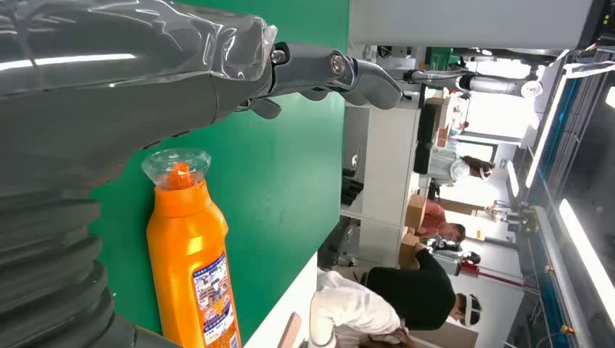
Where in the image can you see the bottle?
(191, 260)

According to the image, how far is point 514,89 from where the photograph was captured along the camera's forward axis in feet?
4.882
